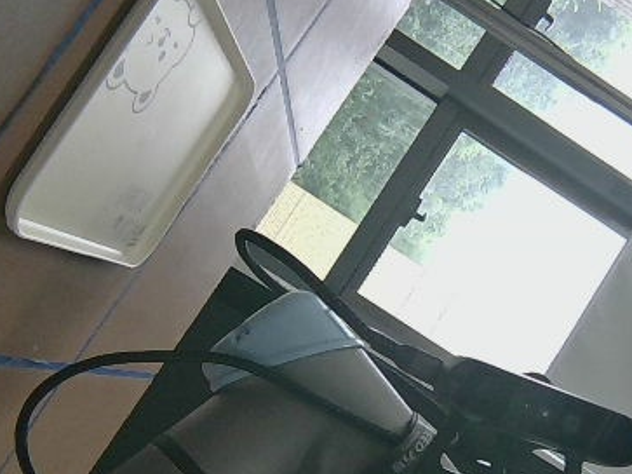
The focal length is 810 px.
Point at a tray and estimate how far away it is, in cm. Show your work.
Position in the image: (131, 145)
Endpoints: (63, 246), (222, 11)
Span in pixels = √((222 - 63)² + (246 - 11)²) = 284 px
Real span ≈ 22.4 cm
Depth = focal length · real span / span in pixels = 810 · 22.4 / 284 = 63.9 cm
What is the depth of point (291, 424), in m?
0.427
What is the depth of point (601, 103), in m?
1.351
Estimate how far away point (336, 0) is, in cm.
95.5
